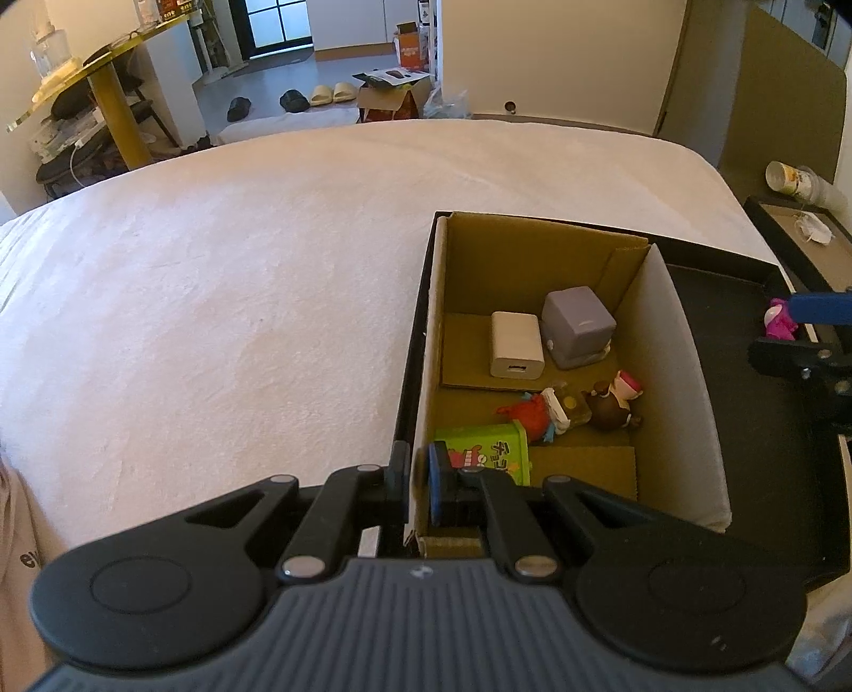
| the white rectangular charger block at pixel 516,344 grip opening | 4 centimeters |
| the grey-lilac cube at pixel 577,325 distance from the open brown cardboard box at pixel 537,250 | 6 centimeters |
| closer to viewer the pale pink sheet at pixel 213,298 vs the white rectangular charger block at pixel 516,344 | The white rectangular charger block |
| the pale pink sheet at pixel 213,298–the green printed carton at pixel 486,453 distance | 31 centimeters |
